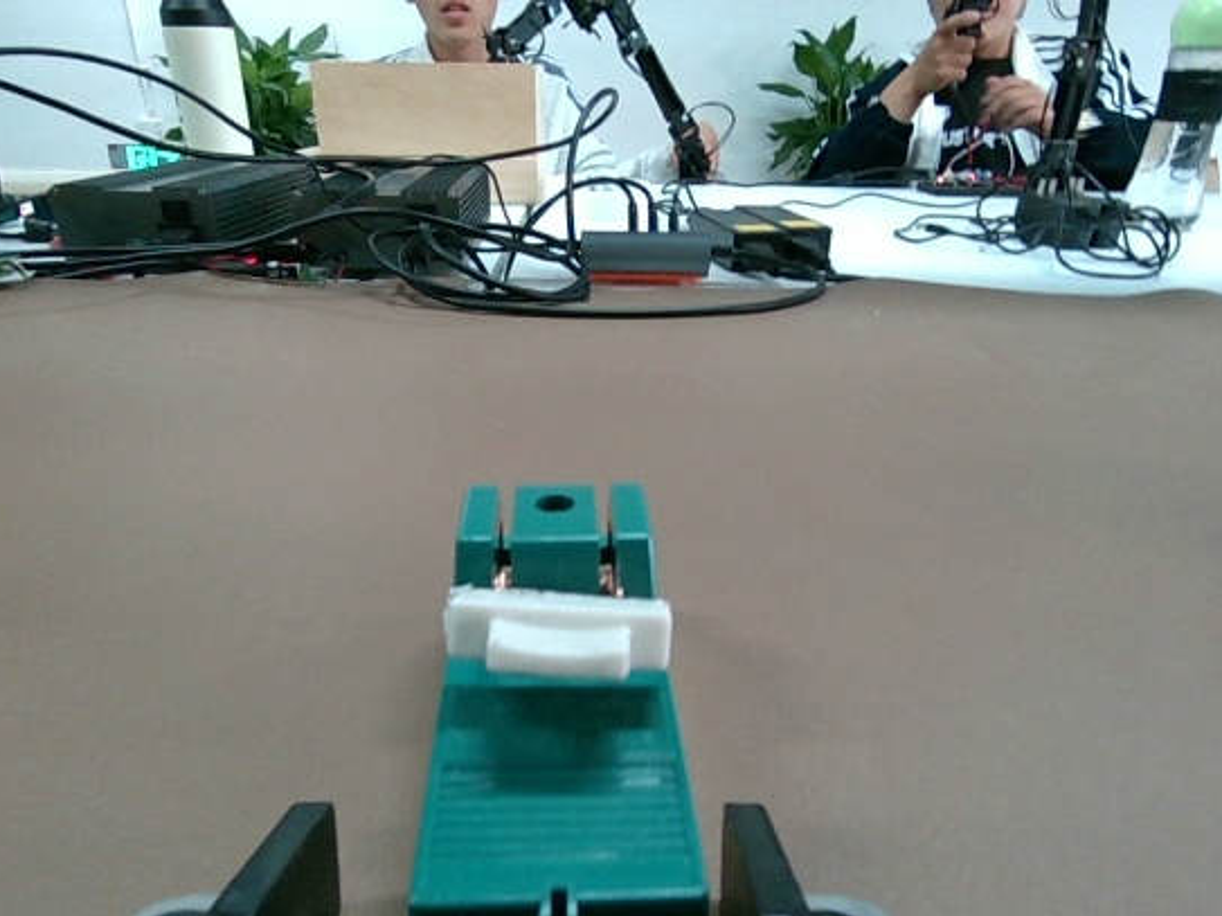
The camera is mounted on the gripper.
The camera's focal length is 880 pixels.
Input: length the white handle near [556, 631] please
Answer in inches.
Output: It's about 1.5 in long.
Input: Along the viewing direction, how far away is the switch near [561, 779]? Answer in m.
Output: It's 0.143 m away.
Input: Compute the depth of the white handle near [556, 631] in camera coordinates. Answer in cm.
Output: About 14.6 cm from the camera.
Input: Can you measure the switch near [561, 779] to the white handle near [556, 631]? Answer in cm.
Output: Around 2.4 cm.
